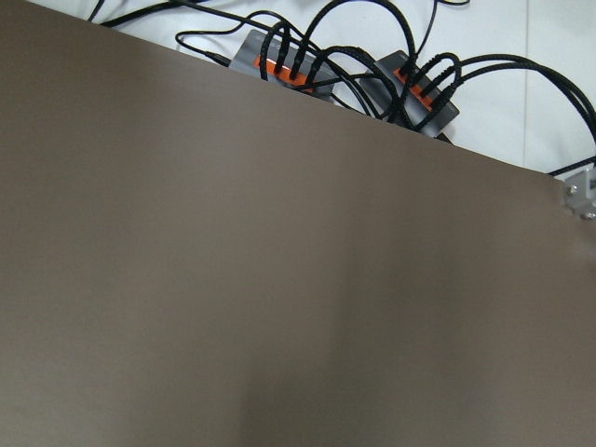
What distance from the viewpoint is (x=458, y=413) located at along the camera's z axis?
29.8 cm

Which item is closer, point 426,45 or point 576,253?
point 576,253

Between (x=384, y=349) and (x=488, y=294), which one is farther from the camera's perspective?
(x=488, y=294)

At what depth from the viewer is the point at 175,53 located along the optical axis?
1.098 feet

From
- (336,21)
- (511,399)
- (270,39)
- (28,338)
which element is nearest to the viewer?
(28,338)

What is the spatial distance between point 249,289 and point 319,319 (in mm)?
53

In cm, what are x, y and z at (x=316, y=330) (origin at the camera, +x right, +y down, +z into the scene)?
(1.2, 7.0, 29.3)

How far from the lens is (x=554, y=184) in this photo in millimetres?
384

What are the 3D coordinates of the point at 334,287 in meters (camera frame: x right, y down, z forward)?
(0.026, 0.043, 0.306)

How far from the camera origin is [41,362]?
0.247m

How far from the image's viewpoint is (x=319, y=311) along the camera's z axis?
0.298 meters

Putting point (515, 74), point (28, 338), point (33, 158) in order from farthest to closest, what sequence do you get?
point (515, 74) → point (33, 158) → point (28, 338)

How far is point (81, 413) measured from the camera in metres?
0.244

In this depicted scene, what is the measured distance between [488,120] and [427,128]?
0.381 feet

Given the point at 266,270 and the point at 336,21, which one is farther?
the point at 336,21

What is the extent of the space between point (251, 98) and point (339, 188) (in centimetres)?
9.9

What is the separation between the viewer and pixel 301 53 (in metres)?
0.379

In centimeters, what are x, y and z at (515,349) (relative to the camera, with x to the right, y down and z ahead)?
(16.3, 9.3, 32.5)

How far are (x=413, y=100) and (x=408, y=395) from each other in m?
0.284

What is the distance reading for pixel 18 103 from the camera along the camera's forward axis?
0.292 metres

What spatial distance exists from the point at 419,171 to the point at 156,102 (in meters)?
0.212

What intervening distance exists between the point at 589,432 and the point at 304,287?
0.239 m

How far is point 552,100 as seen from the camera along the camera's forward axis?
1.768ft
